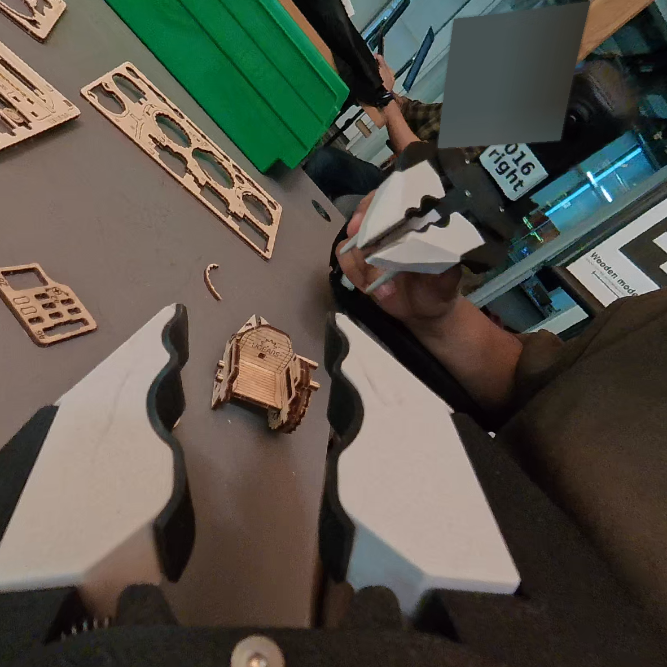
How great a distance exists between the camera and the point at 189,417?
189mm

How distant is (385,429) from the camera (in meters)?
0.090

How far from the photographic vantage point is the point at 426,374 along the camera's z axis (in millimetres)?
467

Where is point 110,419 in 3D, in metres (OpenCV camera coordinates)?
(-0.044, 0.017, 0.083)

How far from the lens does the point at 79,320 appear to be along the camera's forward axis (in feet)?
0.552

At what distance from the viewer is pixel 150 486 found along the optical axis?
0.070 m

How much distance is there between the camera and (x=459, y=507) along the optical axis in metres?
0.075

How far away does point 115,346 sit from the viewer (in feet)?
0.584

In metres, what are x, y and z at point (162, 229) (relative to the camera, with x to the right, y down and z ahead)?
(-0.103, -0.060, 0.260)

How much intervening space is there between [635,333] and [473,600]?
0.368 m

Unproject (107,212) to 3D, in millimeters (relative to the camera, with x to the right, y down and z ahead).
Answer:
(-120, -63, 227)

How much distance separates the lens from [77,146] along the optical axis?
0.787ft

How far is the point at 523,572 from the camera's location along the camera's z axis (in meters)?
0.067
